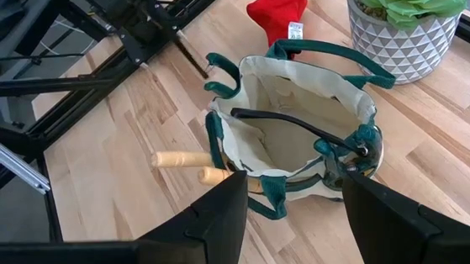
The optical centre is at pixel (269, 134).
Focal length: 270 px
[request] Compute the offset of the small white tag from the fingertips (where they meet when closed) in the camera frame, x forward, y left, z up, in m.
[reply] (0.311, -0.023, 0.185)
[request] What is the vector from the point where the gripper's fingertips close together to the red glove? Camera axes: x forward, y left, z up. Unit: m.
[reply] (0.337, 0.005, 0.224)
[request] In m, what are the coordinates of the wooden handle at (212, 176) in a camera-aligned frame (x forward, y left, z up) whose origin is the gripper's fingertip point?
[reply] (0.140, 0.067, -0.020)
